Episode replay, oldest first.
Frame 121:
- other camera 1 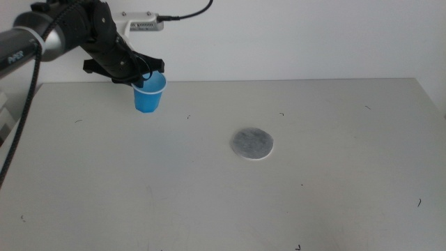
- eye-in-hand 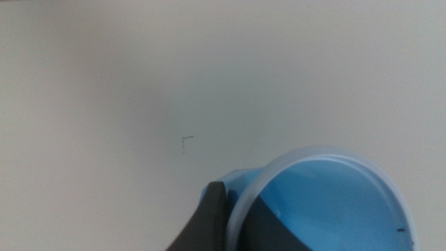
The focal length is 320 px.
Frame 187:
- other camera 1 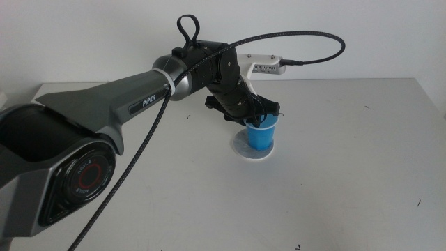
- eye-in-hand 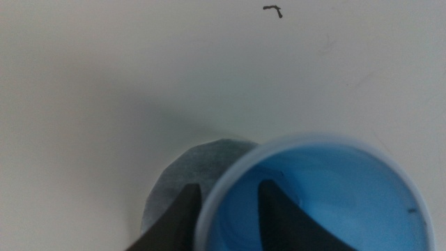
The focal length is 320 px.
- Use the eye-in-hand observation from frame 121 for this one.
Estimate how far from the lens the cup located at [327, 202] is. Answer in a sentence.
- It's roughly 155 mm from the lens.
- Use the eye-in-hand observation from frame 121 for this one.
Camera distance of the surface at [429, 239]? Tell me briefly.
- Close to 238 mm.
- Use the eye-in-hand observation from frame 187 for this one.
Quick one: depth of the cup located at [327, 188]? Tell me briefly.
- 174 mm from the camera.
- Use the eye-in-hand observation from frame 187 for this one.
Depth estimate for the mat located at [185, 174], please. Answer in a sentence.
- I'd say 180 mm.
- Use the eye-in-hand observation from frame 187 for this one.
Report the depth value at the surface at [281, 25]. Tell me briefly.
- Maybe 196 mm.
